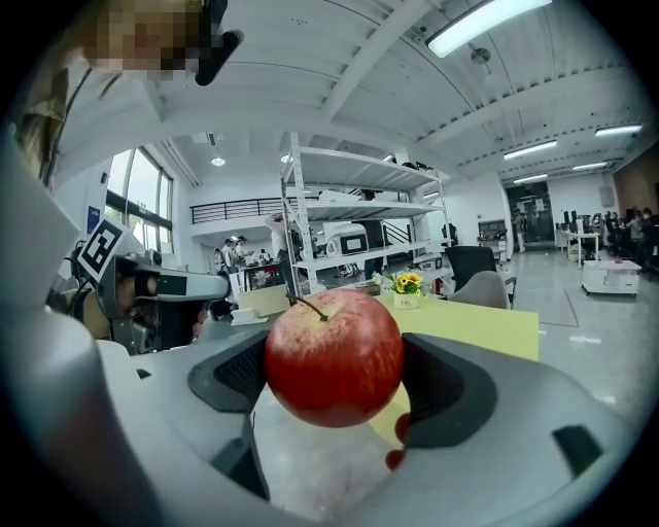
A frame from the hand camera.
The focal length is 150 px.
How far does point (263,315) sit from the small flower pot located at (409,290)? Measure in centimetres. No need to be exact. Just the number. 208
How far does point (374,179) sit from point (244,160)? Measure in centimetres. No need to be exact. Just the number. 645
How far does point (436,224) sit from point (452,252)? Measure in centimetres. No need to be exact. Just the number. 491
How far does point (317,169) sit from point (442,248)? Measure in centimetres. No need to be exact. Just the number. 520
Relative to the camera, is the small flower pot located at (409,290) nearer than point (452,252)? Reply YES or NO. YES
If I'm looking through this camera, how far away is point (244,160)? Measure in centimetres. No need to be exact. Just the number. 537
